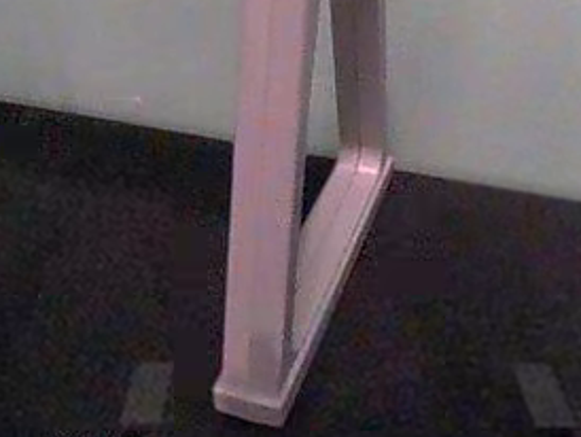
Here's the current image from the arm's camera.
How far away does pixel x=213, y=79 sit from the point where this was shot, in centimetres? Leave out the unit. 44.1
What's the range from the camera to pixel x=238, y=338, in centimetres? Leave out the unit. 28.8
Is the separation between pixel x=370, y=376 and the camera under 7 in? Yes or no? no
